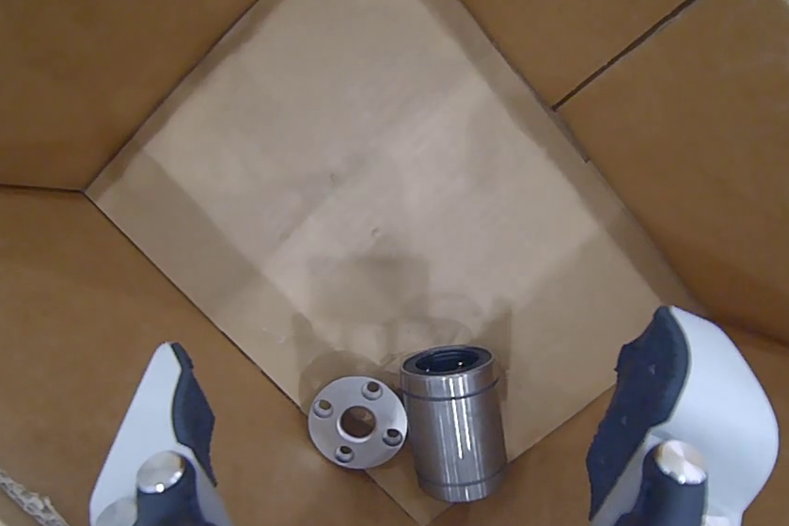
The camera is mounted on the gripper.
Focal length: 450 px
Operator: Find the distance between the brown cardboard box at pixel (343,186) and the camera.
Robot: roughly 24.5 centimetres
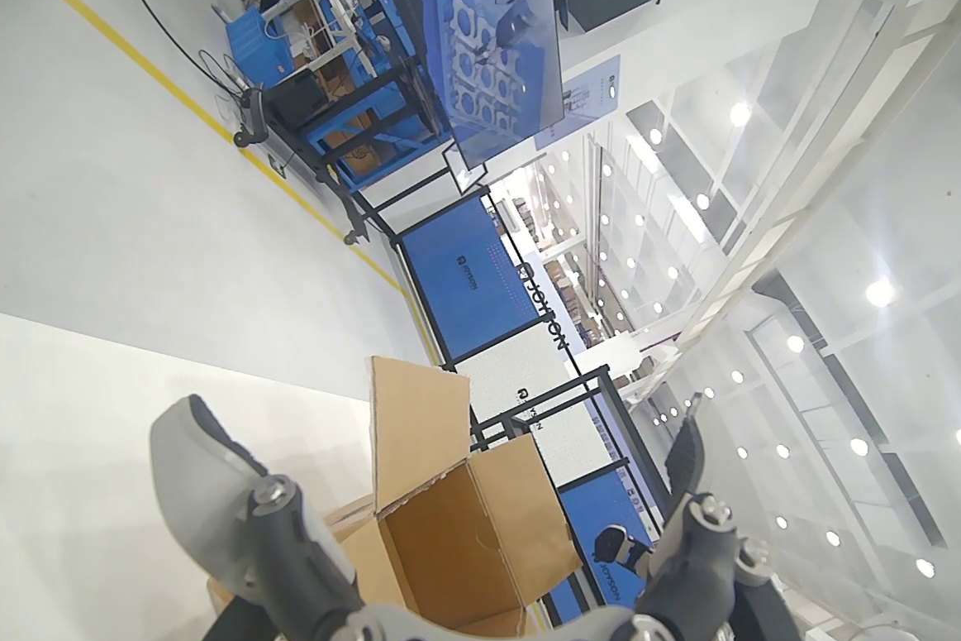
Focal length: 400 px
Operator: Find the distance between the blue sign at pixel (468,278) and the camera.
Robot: roughly 365.0 centimetres
